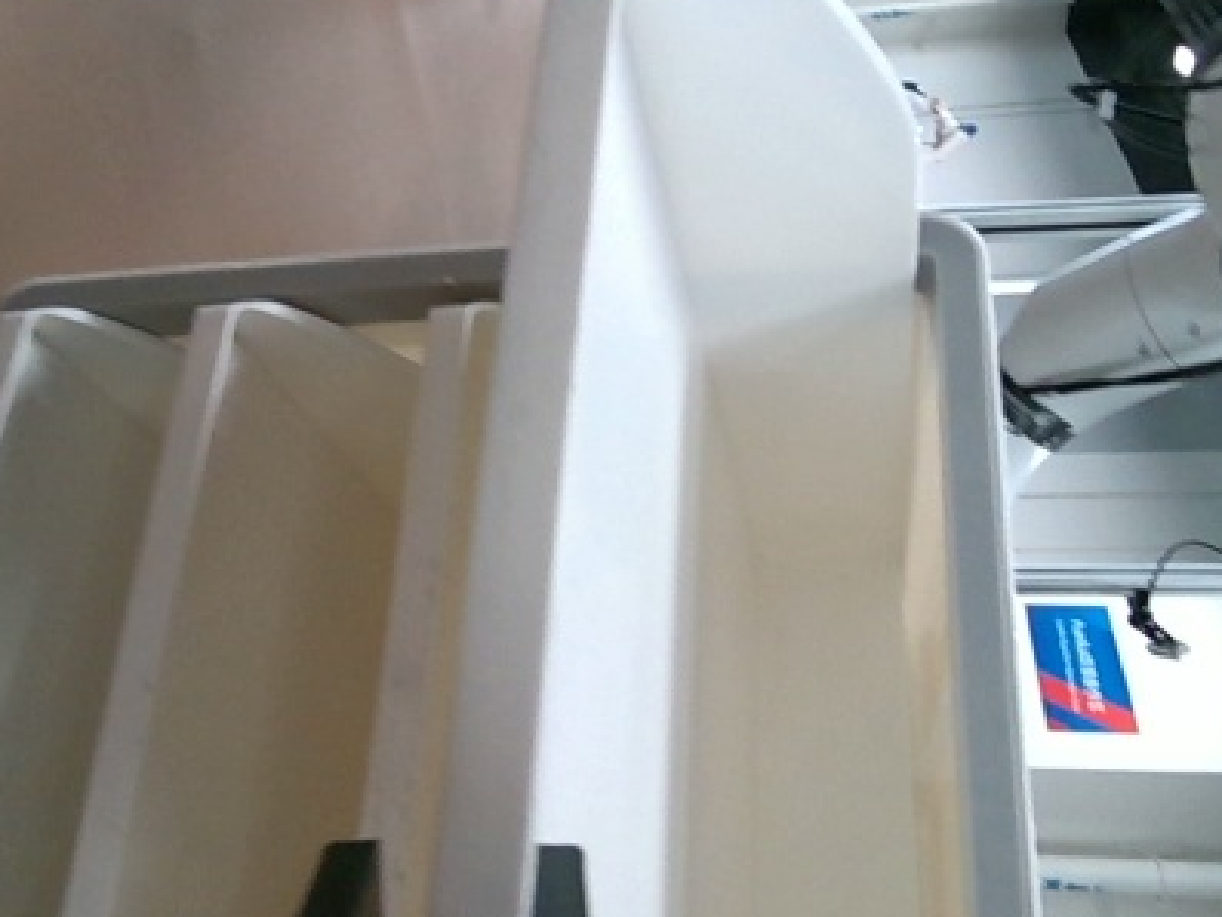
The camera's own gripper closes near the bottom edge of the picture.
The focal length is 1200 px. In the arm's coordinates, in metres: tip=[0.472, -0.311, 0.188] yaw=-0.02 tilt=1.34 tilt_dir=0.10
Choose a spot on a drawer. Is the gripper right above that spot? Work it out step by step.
Drawer: at (764, 509)
Going straight down, the gripper lands: left of the picture
Offset right in the picture ≈ 0.209 m
Offset up in the picture ≈ 0.052 m
Picture right, in the arm's axes = (cos(yaw), sin(yaw)) = (cos(-0.02), sin(-0.02)) = (1.000, -0.020)
Picture up, in the arm's axes = (-sin(yaw), cos(yaw)) = (0.020, 1.000)
Move = offset right × picture right + offset up × picture up = 0.209 × (1.000, -0.020) + 0.052 × (0.020, 1.000) = (0.210, 0.048) m
New position = tip + move = (0.472, -0.311) + (0.210, 0.048) = (0.682, -0.263) m
Length of the move = √(0.210² + 0.048²) = 0.215 m
Lined up (within 0.02 m)? 0.215 ≥ 0.02, so no
